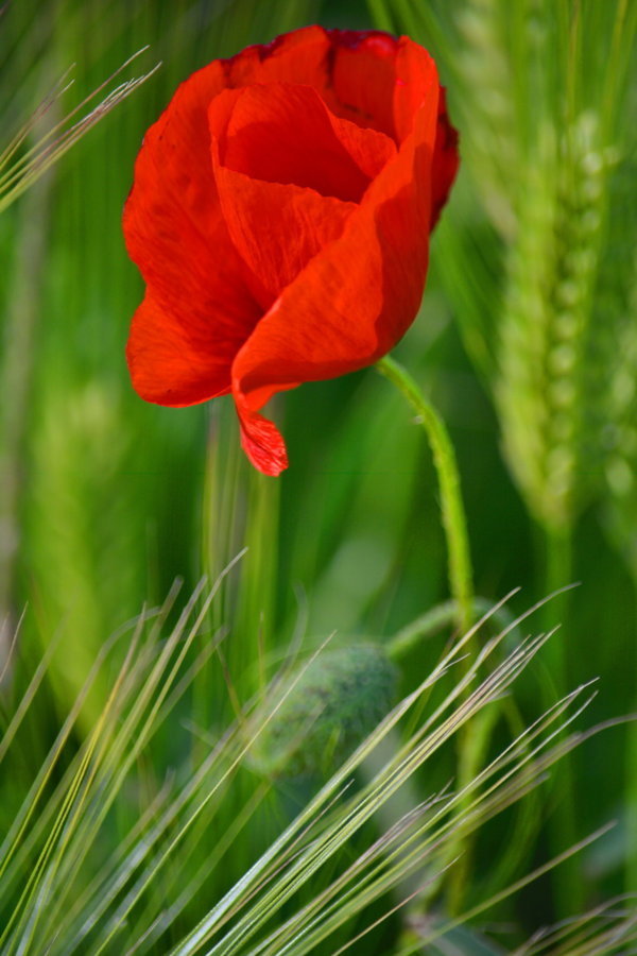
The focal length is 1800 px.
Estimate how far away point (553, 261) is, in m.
0.265
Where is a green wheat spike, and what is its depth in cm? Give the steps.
Location: (556, 323)
Edge pixels: (544, 524), (582, 113)
Size in the image = sqrt((582 - 544)^2 + (524 - 113)^2) = 413 px
Physical size: about 6.1 cm
Depth = focal length * physical size / size in the image = 1800 * 6.1 / 413 = 26.6 cm
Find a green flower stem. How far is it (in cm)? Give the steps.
Location: (457, 589)
Edge pixels: (393, 359), (461, 907)
Size in the image = sqrt((461 - 393)^2 + (907 - 359)^2) = 552 px
Physical size: about 7.3 cm
Depth = focal length * physical size / size in the image = 1800 * 7.3 / 552 = 23.8 cm
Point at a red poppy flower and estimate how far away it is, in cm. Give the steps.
Location: (283, 221)
Edge pixels: (191, 403), (379, 33)
Size in the image = sqrt((379 - 191)^2 + (403 - 33)^2) = 415 px
Physical size: about 5.5 cm
Depth = focal length * physical size / size in the image = 1800 * 5.5 / 415 = 23.9 cm
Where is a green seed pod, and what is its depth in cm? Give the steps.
Location: (325, 712)
Edge pixels: (258, 771), (386, 655)
Size in the image = sqrt((386 - 258)^2 + (771 - 655)^2) = 173 px
Physical size: about 2.3 cm
Depth = focal length * physical size / size in the image = 1800 * 2.3 / 173 = 23.9 cm
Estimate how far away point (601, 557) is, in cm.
30.6
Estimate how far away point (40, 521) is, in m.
0.295
